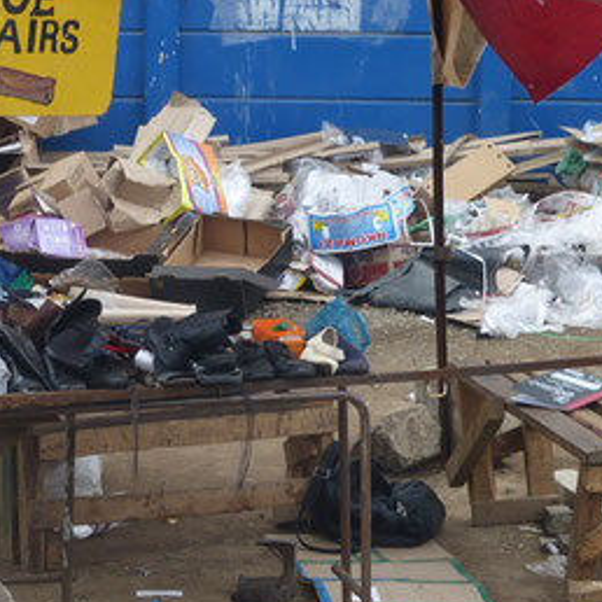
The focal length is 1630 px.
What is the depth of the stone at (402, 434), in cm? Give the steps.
Opposite edges: (406, 403), (406, 475)
Physical size across the view ≈ 28.8 cm
Size in the image = 475 − 403 = 72 px
Depth = focal length × physical size ÷ size in the image = 1630 × 28.8 ÷ 72 = 652.0 cm
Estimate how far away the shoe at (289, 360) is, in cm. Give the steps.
Opposite edges: (262, 343), (314, 377)
Physical size across the view ≈ 18.2 cm
Size in the image = √((314 − 262)² + (377 − 343)²) = 62 px
Depth = focal length × physical size ÷ size in the image = 1630 × 18.2 ÷ 62 = 478.5 cm
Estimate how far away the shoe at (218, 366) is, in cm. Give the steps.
Opposite edges: (193, 374), (241, 374)
Physical size across the view ≈ 13.9 cm
Size in the image = 241 − 193 = 48 px
Depth = focal length × physical size ÷ size in the image = 1630 × 13.9 ÷ 48 = 472.0 cm
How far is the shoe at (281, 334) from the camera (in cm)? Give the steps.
Opposite edges: (251, 324), (305, 345)
Physical size across the view ≈ 18.4 cm
Size in the image = √((305 − 251)² + (345 − 324)²) = 58 px
Depth = focal length × physical size ÷ size in the image = 1630 × 18.4 ÷ 58 = 517.1 cm
